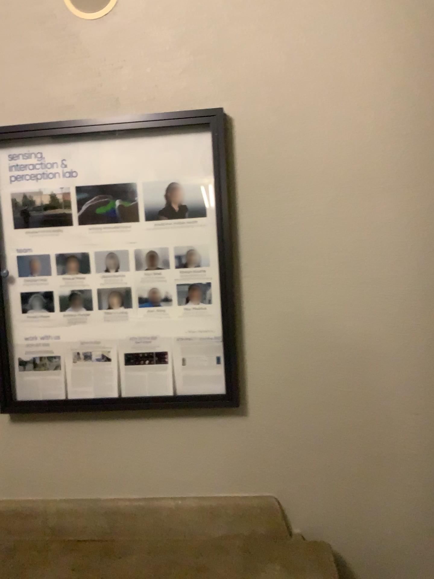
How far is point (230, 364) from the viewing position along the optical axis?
1859 millimetres

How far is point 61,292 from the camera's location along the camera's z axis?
1936mm

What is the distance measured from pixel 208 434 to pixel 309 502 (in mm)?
471

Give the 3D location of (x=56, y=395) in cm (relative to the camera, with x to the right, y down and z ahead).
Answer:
(-64, 45, 196)

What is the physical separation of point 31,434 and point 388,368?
1.45 meters

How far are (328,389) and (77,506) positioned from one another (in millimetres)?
1114

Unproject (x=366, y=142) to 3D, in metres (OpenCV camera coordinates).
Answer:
(0.55, -0.51, 1.78)

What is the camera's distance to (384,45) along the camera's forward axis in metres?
1.75

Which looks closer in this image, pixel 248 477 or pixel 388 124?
pixel 388 124

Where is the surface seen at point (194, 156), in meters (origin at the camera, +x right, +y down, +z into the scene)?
(-0.08, -0.48, 1.85)

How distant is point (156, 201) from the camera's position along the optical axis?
187 centimetres

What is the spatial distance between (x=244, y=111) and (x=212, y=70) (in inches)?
7.6

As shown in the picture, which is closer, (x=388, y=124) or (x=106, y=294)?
(x=388, y=124)

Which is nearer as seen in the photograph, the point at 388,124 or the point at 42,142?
the point at 388,124

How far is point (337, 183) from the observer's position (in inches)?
70.9

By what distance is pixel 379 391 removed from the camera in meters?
1.83

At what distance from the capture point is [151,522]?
6.28 ft

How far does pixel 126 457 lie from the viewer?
1.96m

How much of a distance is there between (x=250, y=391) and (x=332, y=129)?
103 cm

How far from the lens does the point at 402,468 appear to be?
1.84 metres

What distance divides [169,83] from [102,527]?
1.75 metres
